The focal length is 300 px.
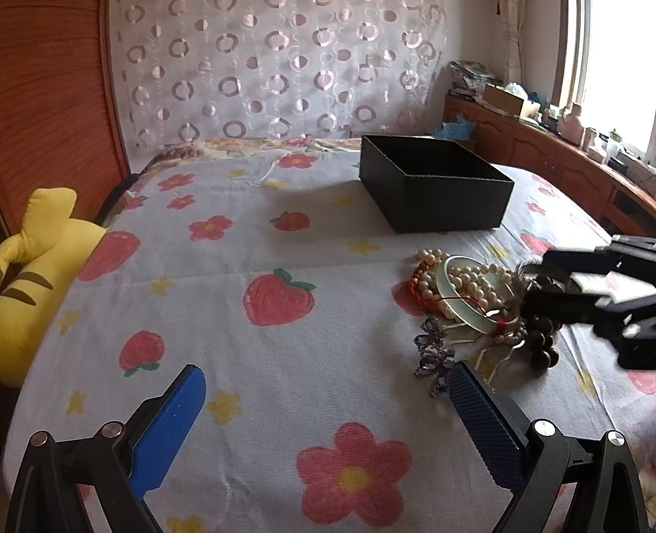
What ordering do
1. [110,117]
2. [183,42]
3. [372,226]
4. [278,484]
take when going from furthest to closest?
1. [183,42]
2. [110,117]
3. [372,226]
4. [278,484]

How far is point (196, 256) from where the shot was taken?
235 mm

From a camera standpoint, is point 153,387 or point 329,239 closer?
point 153,387

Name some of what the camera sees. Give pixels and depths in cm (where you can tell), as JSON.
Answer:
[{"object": "wooden headboard", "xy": [35, 95]}, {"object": "pale green bangle", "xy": [474, 318]}, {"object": "flowered bedsheet", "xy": [279, 388], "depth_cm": 14.9}, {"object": "yellow plush toy", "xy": [35, 261]}]

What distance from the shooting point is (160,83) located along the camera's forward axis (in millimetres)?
1519

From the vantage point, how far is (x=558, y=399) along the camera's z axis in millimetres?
135

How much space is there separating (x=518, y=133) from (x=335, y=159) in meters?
1.572

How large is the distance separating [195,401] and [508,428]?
104 mm

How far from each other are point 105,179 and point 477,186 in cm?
118.1

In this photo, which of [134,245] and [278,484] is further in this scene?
[134,245]

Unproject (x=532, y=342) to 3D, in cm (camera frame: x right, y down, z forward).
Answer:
(13.0, 4.7, 15.3)

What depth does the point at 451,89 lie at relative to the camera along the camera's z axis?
6.216 feet

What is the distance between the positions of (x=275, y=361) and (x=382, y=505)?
0.097m

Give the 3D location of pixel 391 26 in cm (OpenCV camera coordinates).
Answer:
(43.6, -165.9, 154.3)

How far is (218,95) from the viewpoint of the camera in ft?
5.544

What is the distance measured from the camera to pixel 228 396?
0.143 m

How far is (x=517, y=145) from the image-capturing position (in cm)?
138.7

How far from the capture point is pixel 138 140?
5.624ft
